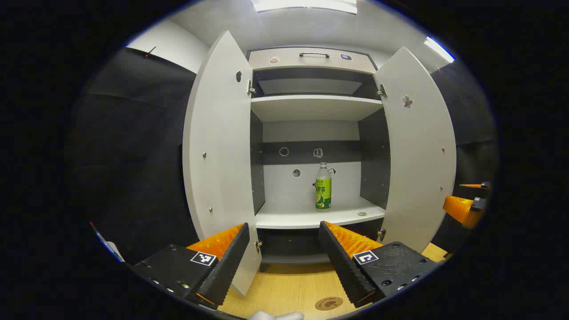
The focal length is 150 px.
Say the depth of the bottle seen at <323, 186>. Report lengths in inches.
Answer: 19.9
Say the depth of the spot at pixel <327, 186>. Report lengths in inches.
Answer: 19.9
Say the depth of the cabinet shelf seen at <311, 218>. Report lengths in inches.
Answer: 18.2
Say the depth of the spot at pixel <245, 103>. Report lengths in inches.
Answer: 13.9
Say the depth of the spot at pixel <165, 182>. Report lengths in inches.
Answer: 24.2
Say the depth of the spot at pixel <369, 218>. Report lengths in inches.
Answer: 16.1
